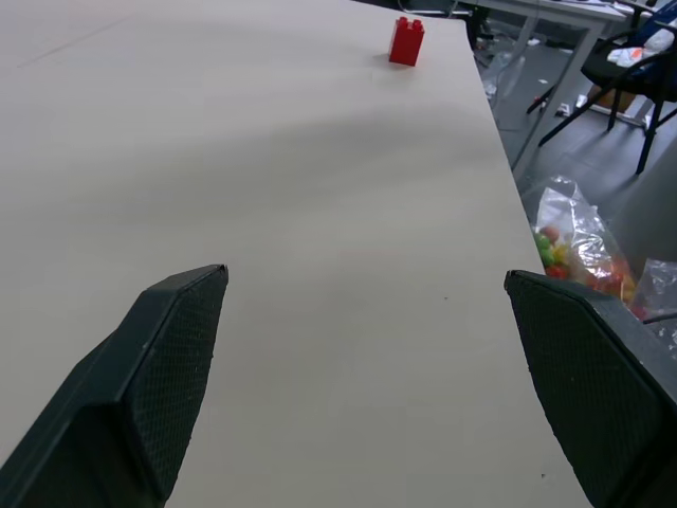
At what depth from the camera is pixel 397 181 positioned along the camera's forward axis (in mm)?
276

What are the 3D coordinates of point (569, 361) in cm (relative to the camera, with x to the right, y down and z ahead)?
(4.2, 1.9, 7.5)

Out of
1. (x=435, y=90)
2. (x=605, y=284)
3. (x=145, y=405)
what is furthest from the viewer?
(x=605, y=284)

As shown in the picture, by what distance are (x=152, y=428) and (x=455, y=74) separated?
0.474 m

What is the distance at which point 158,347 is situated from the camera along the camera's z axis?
2.54 inches

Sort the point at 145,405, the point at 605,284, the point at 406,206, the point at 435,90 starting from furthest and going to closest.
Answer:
the point at 605,284
the point at 435,90
the point at 406,206
the point at 145,405

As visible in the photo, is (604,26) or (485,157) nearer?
(485,157)

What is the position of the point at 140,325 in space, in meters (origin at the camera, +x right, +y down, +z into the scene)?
(-0.032, 0.011, 0.067)

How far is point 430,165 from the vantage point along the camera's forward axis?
0.978 feet

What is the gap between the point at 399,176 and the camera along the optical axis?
281mm

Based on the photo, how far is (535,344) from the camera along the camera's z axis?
0.088 m

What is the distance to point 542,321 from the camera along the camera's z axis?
0.085 metres

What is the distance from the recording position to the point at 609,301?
0.074 meters

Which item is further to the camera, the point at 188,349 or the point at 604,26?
the point at 604,26

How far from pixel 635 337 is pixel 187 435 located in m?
0.078

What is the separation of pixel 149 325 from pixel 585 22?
1.325 meters

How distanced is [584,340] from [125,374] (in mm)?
74

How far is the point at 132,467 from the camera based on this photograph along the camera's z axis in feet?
0.201

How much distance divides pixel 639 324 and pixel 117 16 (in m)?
0.567

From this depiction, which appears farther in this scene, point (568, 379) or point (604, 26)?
point (604, 26)

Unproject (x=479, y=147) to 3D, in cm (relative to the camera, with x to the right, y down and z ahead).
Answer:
(11.3, -8.6, 33.0)

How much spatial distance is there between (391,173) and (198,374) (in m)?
0.227

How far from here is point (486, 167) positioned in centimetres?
30.8
